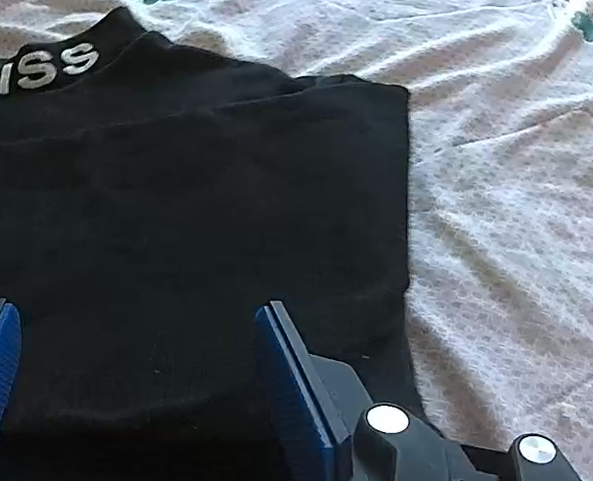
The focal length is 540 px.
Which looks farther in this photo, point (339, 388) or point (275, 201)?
point (275, 201)

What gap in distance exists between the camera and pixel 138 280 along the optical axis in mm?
177

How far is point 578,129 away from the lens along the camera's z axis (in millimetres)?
248

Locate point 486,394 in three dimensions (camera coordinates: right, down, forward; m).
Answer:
(0.064, 0.050, 0.164)

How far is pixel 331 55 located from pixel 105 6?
14.5cm

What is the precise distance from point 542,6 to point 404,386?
0.958ft

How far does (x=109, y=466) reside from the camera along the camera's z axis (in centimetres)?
13.5

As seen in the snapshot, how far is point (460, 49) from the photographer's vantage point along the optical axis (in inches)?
11.17

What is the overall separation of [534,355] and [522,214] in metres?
0.06

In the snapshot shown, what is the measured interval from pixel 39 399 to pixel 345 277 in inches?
4.14

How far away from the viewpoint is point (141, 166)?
20.6 cm

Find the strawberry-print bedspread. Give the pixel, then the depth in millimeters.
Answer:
(493, 26), 300 millimeters

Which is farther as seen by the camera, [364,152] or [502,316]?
[364,152]

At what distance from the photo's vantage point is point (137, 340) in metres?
0.16

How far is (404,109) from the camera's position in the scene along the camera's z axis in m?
0.23

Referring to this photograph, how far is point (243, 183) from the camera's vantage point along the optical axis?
202mm

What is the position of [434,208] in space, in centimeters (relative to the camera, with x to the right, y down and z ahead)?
(5.7, -1.2, 21.5)

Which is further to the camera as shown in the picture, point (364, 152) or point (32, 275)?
point (364, 152)
